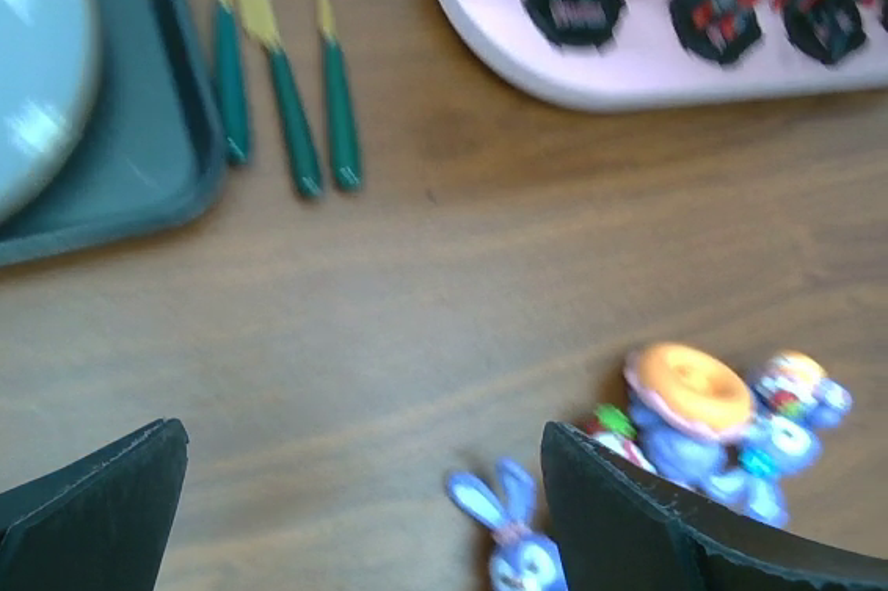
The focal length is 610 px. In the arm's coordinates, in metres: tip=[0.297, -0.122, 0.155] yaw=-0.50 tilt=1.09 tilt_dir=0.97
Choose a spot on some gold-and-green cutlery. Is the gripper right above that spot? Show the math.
Gold-and-green cutlery: at (342, 130)
Where the gripper would land: (318, 455)
Offset right in the image ≈ 0.007 m
Offset up in the image ≈ 0.158 m
Image right, in the arm's axes = (cos(yaw), sin(yaw)) = (cos(-0.50), sin(-0.50)) = (0.878, -0.479)
Image up, in the arm's axes = (-sin(yaw), cos(yaw)) = (0.479, 0.878)
Move = offset right × image right + offset up × image up = 0.007 × (0.878, -0.479) + 0.158 × (0.479, 0.878) = (0.082, 0.135) m
Target = tip + move = (0.297, -0.122) + (0.082, 0.135) = (0.379, 0.013) m
Distance to move = √(0.082² + 0.135²) = 0.158 m
Lined up (within 0.02 m)? 0.158 ≥ 0.02, so no
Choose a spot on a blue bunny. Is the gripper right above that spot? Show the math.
Blue bunny: at (527, 571)
Where the gripper would land: (318, 455)
Offset right in the image ≈ 0.087 m
Offset up in the image ≈ -0.049 m
Image right, in the arm's axes = (cos(yaw), sin(yaw)) = (cos(-0.50), sin(-0.50)) = (0.878, -0.479)
Image up, in the arm's axes = (-sin(yaw), cos(yaw)) = (0.479, 0.878)
Move = offset right × image right + offset up × image up = 0.087 × (0.878, -0.479) + (-0.049) × (0.479, 0.878) = (0.053, -0.085) m
Target = tip + move = (0.297, -0.122) + (0.053, -0.085) = (0.350, -0.207) m
Distance to move = √(0.053² + (-0.085)²) = 0.100 m
Lined up (within 0.02 m)? 0.100 ≥ 0.02, so no
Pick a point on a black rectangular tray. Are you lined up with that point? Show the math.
Black rectangular tray: at (143, 171)
Where the gripper would land: (318, 455)
Offset right in the image ≈ -0.086 m
Offset up in the image ≈ 0.131 m
Image right, in the arm's axes = (cos(yaw), sin(yaw)) = (cos(-0.50), sin(-0.50)) = (0.878, -0.479)
Image up, in the arm's axes = (-sin(yaw), cos(yaw)) = (0.479, 0.878)
Move = offset right × image right + offset up × image up = -0.086 × (0.878, -0.479) + 0.131 × (0.479, 0.878) = (-0.013, 0.156) m
Target = tip + move = (0.297, -0.122) + (-0.013, 0.156) = (0.284, 0.034) m
Distance to move = √((-0.013)² + 0.156²) = 0.157 m
Lined up (within 0.02 m)? 0.157 ≥ 0.02, so no
